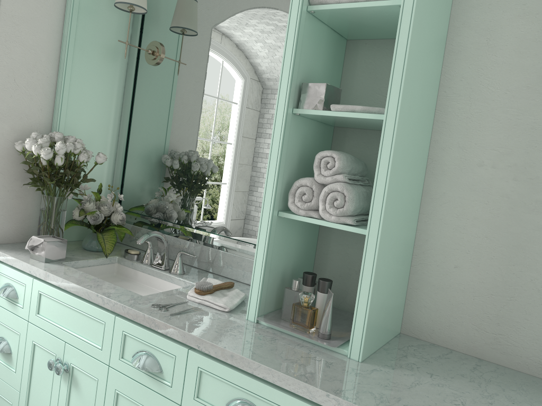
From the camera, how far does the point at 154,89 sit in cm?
285

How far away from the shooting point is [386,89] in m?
2.07

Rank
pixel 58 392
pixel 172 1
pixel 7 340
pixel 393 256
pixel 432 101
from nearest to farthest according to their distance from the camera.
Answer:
pixel 393 256
pixel 432 101
pixel 58 392
pixel 7 340
pixel 172 1

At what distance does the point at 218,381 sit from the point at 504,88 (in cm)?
152

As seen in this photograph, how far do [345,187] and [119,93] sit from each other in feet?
6.01

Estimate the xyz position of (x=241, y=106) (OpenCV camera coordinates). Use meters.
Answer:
(-0.16, -0.41, 2.49)

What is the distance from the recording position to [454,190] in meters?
1.90

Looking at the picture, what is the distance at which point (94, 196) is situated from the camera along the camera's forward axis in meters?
2.91

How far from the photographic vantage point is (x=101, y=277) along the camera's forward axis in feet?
8.35

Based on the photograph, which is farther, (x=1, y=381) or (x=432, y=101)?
(x=1, y=381)

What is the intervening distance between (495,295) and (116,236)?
1878mm

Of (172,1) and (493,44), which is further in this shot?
(172,1)

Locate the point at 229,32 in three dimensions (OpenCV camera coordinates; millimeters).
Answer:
(-226, -821, 2551)

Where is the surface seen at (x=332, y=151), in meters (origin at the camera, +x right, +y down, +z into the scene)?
(0.23, -0.12, 1.79)

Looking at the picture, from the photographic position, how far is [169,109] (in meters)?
2.78

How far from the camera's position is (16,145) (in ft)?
7.99

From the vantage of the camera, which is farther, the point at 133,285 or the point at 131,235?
the point at 131,235

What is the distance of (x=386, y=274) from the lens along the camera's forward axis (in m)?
1.72

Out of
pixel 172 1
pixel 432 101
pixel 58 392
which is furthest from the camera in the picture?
pixel 172 1

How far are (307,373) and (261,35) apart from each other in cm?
168

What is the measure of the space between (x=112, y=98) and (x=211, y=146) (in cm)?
80

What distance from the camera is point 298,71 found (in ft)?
6.10

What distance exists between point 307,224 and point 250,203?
1.40 feet
